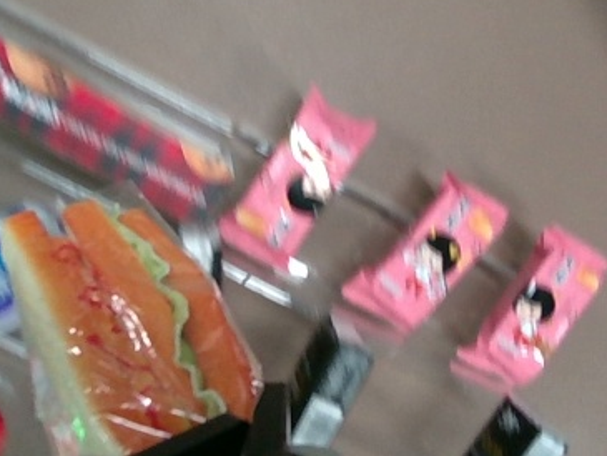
Which lies at the greater depth: the sandwich at pixel (133, 323) or point (90, 60)?
Answer: point (90, 60)
the camera and point (248, 177) more than 0.2 m apart? Return a boolean.
Answer: true
What distance separates the sandwich at pixel (133, 323) from point (494, 80)? Measure in m.
Answer: about 0.419 m
Along the viewing direction, how far away is point (494, 80)? Measure in m.
Answer: about 0.515 m
How far is point (90, 60) located from point (142, 243)? Measure in m.
Answer: about 0.303 m
